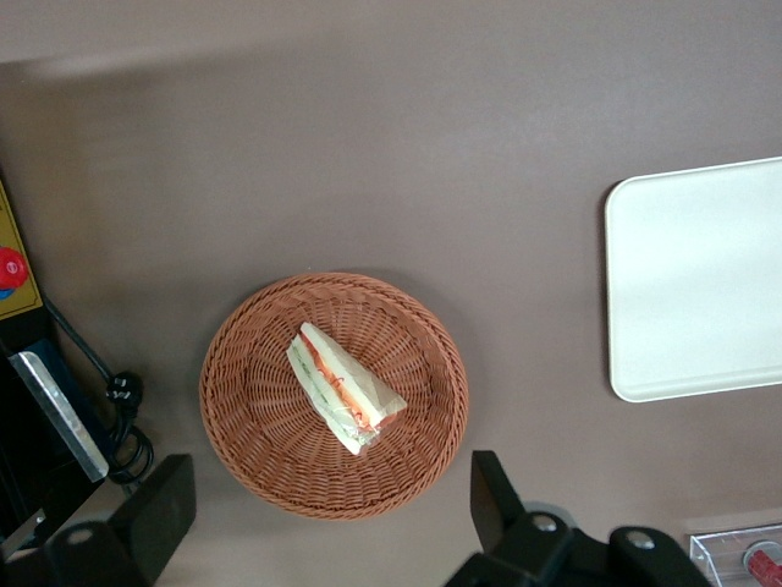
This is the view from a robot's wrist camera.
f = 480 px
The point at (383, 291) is 52 mm above the table.
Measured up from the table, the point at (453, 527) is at 0 mm.
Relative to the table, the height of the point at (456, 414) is 55 mm.
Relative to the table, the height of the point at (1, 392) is 109 mm.
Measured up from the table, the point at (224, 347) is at 48 mm.
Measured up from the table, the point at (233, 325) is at 49 mm.
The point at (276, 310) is 26 mm above the table.
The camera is 535 mm above the table.
